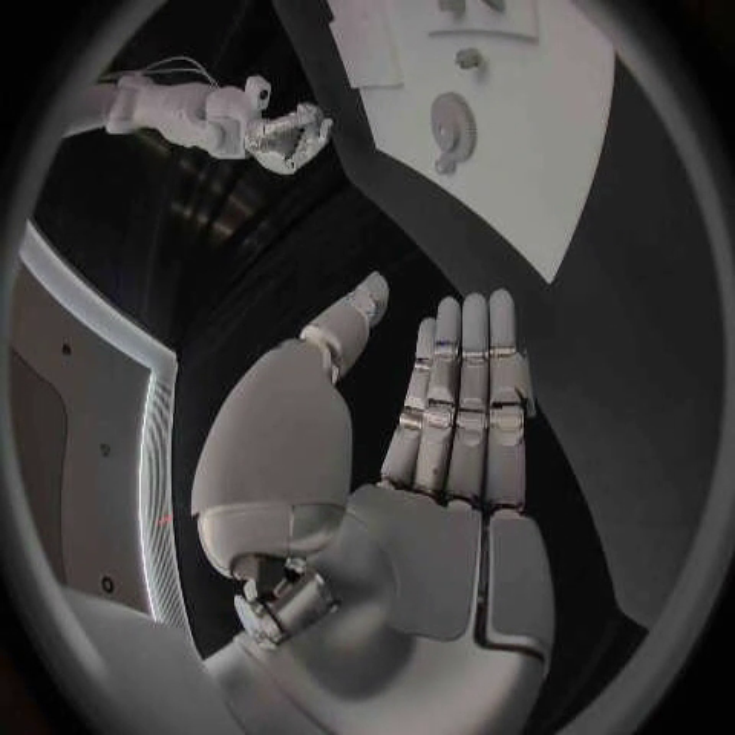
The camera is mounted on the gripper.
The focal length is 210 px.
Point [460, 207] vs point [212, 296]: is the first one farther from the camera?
no

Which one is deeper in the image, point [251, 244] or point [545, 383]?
point [251, 244]

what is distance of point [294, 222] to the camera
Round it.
about 118 centimetres

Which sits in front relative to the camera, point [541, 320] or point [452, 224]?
point [541, 320]

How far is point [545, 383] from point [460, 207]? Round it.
about 23 centimetres

